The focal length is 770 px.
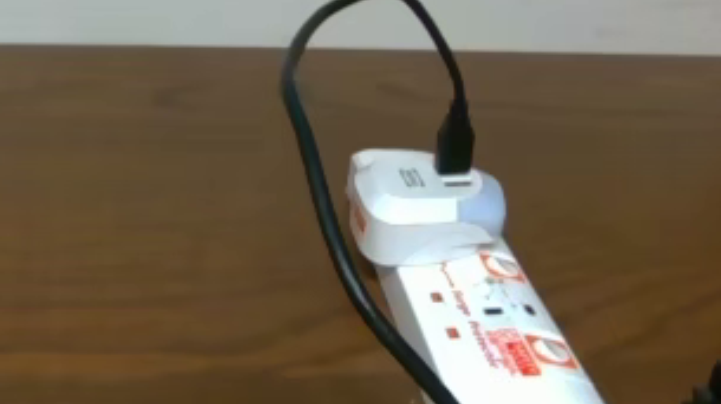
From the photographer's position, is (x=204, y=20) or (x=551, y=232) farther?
(x=204, y=20)

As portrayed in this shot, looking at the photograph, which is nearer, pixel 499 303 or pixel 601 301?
pixel 499 303

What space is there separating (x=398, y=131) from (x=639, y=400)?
0.243 meters

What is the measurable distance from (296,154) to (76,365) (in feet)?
0.684

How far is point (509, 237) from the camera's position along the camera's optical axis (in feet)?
1.443

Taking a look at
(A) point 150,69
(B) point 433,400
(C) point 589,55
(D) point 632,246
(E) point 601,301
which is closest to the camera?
(B) point 433,400

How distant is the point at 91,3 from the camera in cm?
57.0

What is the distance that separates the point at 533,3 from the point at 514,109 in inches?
5.10

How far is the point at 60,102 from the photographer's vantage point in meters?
0.509

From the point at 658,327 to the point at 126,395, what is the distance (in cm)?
25.5

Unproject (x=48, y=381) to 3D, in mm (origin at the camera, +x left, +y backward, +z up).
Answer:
(129, -311, -74)

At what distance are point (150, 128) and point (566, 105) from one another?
31.1 centimetres

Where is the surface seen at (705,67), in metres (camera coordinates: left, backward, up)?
(-0.300, -0.692, 0.119)

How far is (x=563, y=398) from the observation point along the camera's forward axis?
30.7cm

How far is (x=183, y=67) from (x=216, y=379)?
0.318 m

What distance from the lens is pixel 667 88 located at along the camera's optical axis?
64.2cm

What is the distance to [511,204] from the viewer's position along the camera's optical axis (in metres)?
0.469

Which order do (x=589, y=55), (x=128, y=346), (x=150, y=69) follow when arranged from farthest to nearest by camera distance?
1. (x=589, y=55)
2. (x=150, y=69)
3. (x=128, y=346)

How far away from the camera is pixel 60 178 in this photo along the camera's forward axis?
1.421 ft

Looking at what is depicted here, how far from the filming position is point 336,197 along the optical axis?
1.480 feet

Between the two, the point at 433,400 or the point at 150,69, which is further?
the point at 150,69

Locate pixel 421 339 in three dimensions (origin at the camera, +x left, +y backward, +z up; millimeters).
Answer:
(-25, -332, -58)

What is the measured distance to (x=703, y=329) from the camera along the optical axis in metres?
0.395
